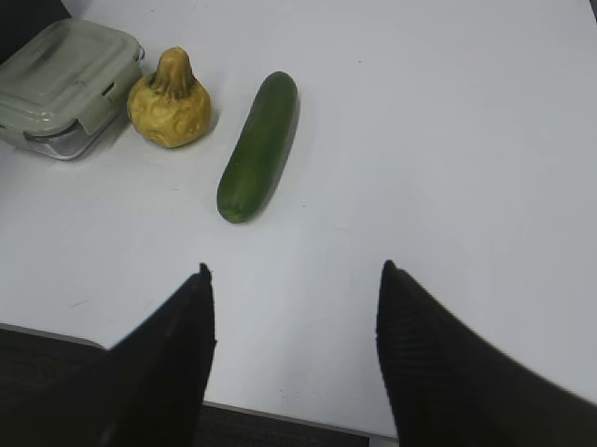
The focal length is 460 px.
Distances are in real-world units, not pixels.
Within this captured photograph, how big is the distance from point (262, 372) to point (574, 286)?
253mm

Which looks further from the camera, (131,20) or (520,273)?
(131,20)

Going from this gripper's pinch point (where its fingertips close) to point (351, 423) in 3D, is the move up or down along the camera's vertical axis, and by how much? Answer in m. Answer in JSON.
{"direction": "down", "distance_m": 0.119}

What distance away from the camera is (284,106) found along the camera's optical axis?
0.429m

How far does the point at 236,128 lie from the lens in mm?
457

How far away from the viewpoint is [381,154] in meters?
0.442

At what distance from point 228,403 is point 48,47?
14.01 inches

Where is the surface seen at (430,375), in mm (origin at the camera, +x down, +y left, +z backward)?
(31, -24, -84)

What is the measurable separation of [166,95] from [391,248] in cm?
23.1

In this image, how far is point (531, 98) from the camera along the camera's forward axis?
49.1 centimetres

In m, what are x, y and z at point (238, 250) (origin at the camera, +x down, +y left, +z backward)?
(0.036, 0.052, -0.380)

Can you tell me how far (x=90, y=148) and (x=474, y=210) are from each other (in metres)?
0.359

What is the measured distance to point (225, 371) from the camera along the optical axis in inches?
12.76

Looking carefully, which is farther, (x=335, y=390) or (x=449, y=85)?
(x=449, y=85)

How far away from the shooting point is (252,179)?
37.3 centimetres

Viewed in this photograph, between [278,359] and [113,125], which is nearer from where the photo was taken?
[278,359]

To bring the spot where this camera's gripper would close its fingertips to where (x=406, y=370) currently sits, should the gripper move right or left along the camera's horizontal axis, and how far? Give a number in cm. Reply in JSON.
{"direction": "right", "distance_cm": 2.4}

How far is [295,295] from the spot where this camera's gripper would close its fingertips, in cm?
24.0

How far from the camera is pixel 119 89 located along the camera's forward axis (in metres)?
0.422

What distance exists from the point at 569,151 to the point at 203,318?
45.2 centimetres

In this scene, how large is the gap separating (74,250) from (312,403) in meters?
0.226

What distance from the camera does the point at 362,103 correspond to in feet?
1.577

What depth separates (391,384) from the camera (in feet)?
0.363

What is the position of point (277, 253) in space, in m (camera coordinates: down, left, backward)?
(0.039, 0.019, -0.378)

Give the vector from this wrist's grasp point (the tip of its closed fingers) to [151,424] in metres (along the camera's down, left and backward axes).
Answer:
(0.008, 0.022, 0.049)
